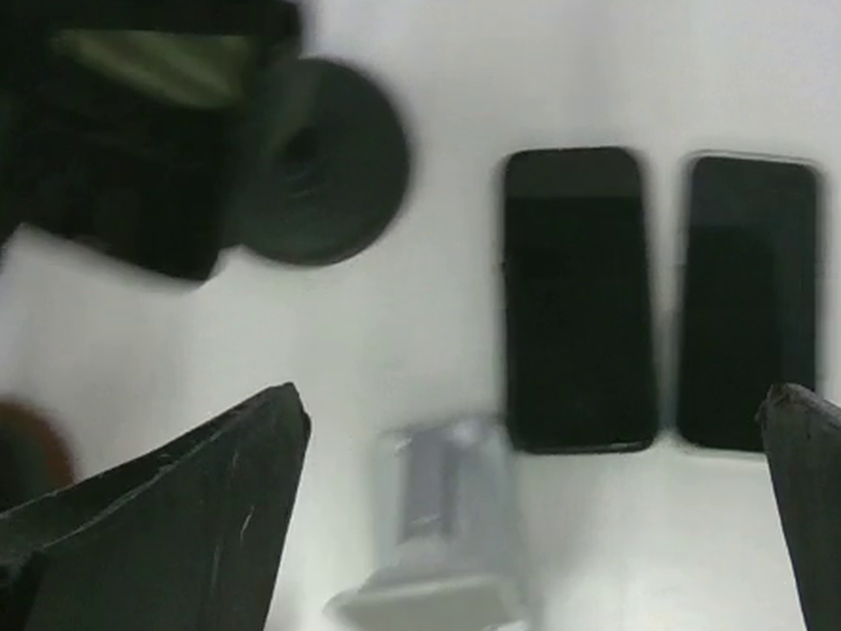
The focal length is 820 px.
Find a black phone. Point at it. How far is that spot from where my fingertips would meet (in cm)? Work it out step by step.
Where the fingertips would meet: pixel (530, 404), depth ≈ 15.0 cm
Black phone: pixel (580, 328), depth ≈ 39.5 cm
Ahead = object depth − fingertip depth = 39.5 − 15.0 = 24.5 cm
Right of the fingertips ≈ 2.1 cm
Down from the fingertips ≈ -0.9 cm
Distance = √(ahead² + right² + down²) = √(24.5² + 2.1² + (-0.9)²) = 24.6 cm
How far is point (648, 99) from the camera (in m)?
0.428
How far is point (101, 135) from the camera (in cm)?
21.7
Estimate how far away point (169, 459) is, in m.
0.105
